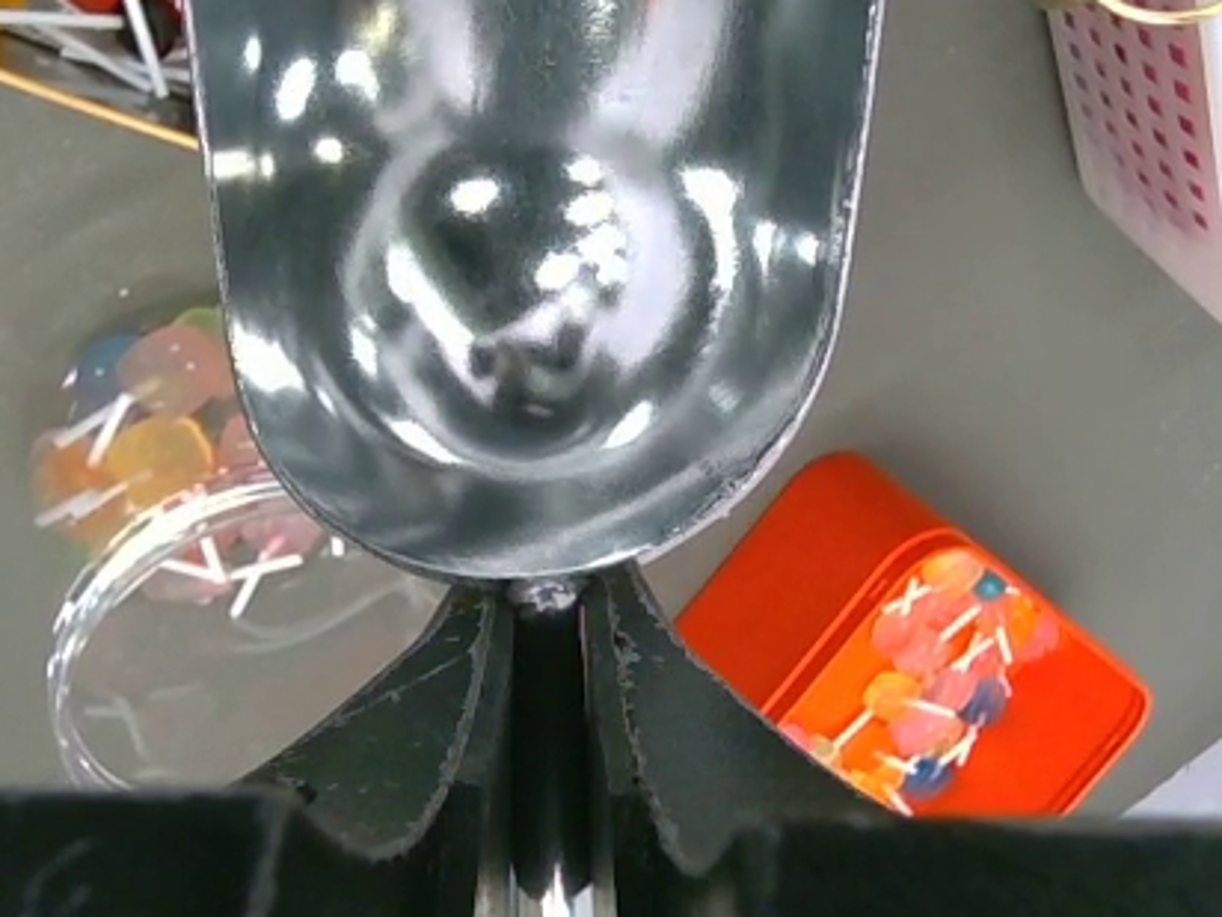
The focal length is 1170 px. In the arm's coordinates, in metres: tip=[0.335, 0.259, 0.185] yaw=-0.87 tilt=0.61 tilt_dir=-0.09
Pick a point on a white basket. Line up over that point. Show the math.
White basket: at (1220, 135)
Spot straight below the gripper: (260, 220)
Offset right in the picture ≈ 0.192 m
Offset up in the picture ≈ 0.026 m
Picture right, in the arm's axes = (cos(yaw), sin(yaw)) = (cos(-0.87), sin(-0.87)) = (0.645, -0.764)
Picture up, in the arm's axes = (-sin(yaw), cos(yaw)) = (0.764, 0.645)
Move = offset right × picture right + offset up × picture up = 0.192 × (0.645, -0.764) + 0.026 × (0.764, 0.645) = (0.144, -0.130) m
Goal = tip + move = (0.335, 0.259) + (0.144, -0.130) = (0.479, 0.129) m
Length of the move = √(0.144² + (-0.130)²) = 0.194 m
Lined up to begin with (within 0.02 m)? 0.194 ≥ 0.02, so no
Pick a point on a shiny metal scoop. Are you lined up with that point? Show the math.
Shiny metal scoop: at (532, 137)
Spot straight below the gripper: (260, 220)
Offset right in the picture ≈ -0.008 m (measured parallel to the ground, though from here the point appears right of the landing spot)
Offset up in the picture ≈ 0.058 m
Picture right, in the arm's axes = (cos(yaw), sin(yaw)) = (cos(-0.87), sin(-0.87)) = (0.645, -0.764)
Picture up, in the arm's axes = (-sin(yaw), cos(yaw)) = (0.764, 0.645)
Move = offset right × picture right + offset up × picture up = -0.008 × (0.645, -0.764) + 0.058 × (0.764, 0.645) = (0.039, 0.044) m
Goal = tip + move = (0.335, 0.259) + (0.039, 0.044) = (0.374, 0.303) m
Length of the move = √(0.039² + 0.044²) = 0.059 m
Lined up (within 0.02 m)? 0.059 ≥ 0.02, so no
